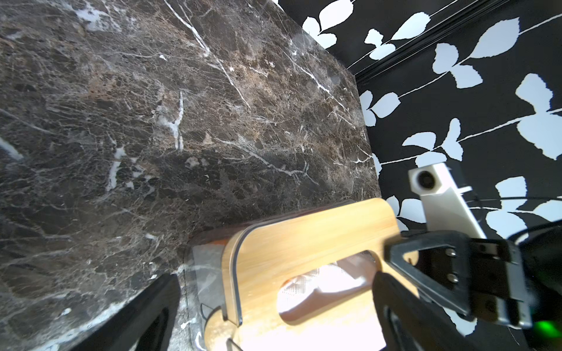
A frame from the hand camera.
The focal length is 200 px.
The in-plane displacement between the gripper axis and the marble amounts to 11.0 cm to the left and 3.5 cm up.
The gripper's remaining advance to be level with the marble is 17.2 cm.
